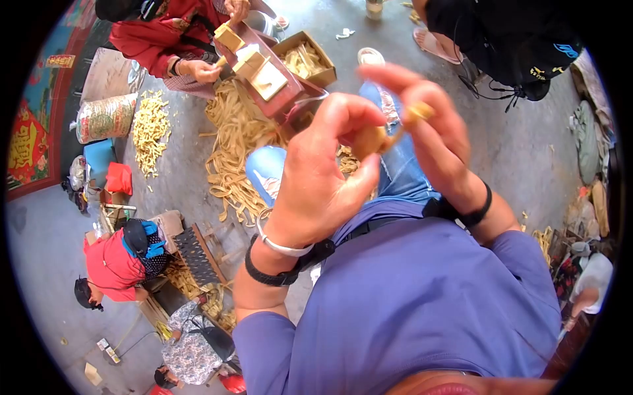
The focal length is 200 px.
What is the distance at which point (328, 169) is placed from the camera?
133mm

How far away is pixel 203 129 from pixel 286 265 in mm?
1169

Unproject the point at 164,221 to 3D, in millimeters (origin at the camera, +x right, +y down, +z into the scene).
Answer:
(-950, 176, 1017)

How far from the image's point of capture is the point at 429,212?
26.1 centimetres

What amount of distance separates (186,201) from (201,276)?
58.3cm

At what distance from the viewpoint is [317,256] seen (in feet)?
0.83

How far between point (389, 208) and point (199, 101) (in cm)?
120.8

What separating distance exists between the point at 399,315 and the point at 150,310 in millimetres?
2223

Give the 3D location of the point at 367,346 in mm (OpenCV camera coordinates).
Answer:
(52, 148, 150)

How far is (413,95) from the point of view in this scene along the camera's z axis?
126mm

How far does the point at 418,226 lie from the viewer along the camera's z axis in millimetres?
253

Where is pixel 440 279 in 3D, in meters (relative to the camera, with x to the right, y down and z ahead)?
(0.135, 0.092, 0.172)

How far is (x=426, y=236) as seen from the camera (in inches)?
8.61

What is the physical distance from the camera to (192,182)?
3.842 ft

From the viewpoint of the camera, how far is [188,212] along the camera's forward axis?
1.23 meters

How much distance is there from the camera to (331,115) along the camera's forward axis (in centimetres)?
12.4

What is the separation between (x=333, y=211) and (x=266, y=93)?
0.42 meters
